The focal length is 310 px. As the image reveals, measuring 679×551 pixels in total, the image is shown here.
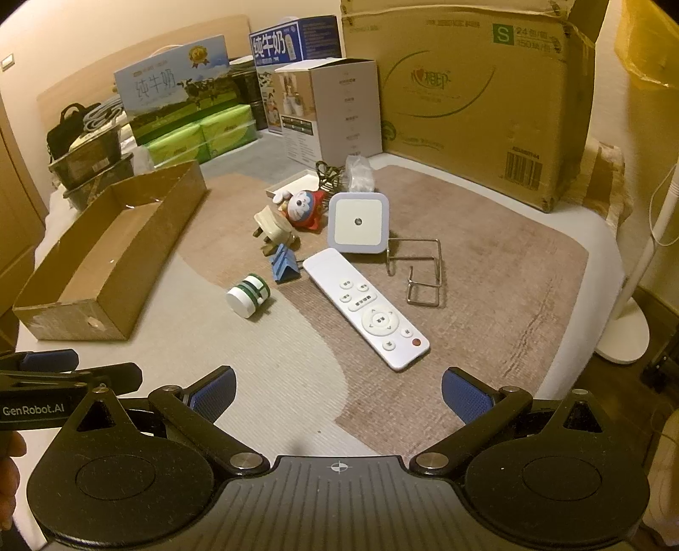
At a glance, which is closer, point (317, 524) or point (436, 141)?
point (317, 524)

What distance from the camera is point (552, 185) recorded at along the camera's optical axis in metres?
0.335

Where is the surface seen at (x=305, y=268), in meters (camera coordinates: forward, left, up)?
(0.307, 0.032, 0.025)

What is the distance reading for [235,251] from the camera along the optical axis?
0.372m

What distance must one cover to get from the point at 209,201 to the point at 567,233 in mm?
539

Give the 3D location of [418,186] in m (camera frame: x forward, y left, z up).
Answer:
(0.436, -0.117, 0.156)

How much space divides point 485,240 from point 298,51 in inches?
19.02

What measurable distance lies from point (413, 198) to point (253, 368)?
303mm

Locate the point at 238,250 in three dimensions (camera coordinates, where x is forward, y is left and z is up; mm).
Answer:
(373, 122, 53)

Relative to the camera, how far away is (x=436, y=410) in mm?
208

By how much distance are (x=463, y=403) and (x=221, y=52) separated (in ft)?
2.659

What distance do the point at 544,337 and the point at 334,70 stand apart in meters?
0.448

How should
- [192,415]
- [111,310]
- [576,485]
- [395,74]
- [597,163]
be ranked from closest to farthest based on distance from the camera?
[576,485] < [192,415] < [111,310] < [395,74] < [597,163]

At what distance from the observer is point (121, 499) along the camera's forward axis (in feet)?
0.123

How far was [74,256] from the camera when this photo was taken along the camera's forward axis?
1.281ft

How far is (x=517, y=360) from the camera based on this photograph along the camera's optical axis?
0.742ft

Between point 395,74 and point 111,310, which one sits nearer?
point 111,310

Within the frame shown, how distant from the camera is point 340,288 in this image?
0.938ft

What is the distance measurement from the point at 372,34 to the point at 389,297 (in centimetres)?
43.7

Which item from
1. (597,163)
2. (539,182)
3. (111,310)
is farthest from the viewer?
(597,163)

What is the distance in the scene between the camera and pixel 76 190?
1.673 ft

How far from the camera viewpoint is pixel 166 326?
0.296 meters

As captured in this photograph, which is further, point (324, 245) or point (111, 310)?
point (324, 245)
